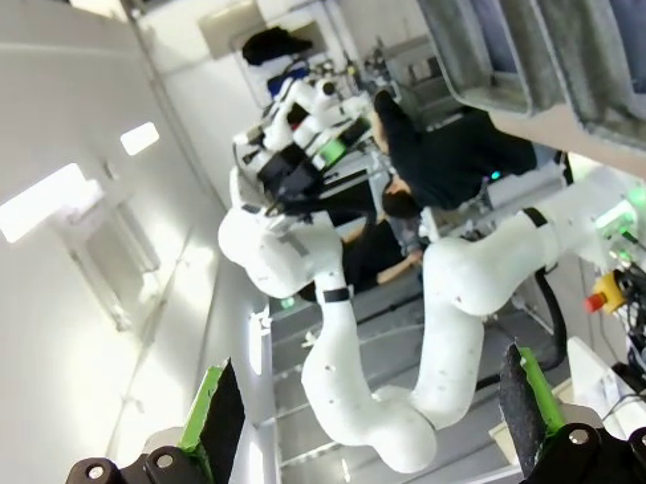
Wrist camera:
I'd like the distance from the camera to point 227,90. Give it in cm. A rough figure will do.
585 centimeters
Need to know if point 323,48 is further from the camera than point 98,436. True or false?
True
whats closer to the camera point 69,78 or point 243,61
Point 69,78
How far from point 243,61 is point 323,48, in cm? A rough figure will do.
101 centimeters
